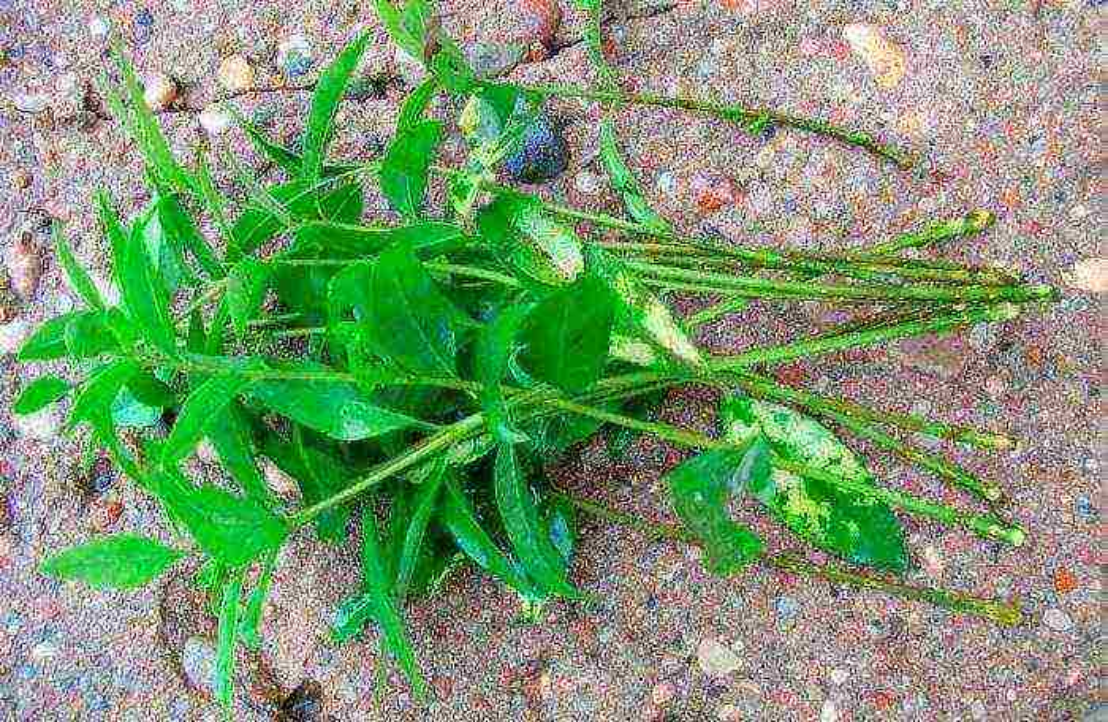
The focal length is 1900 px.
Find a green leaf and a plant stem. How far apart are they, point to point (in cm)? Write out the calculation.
Green leaf: at (814, 494), depth ~ 31.5 cm
Plant stem: at (819, 475), depth ~ 30.8 cm
Offset in the image plane ~ 0.4 cm
Depth offset = 31.5 - 30.8 = 0.7 cm
Distance = sqrt(offset in the image plane**2 + depth offset**2) = sqrt(0.4**2 + 0.7**2) = 0.8 cm
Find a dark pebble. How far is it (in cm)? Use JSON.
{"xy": [538, 154], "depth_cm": 34.9}
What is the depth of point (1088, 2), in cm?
35.0
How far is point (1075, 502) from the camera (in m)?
0.332
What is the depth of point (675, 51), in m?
0.355
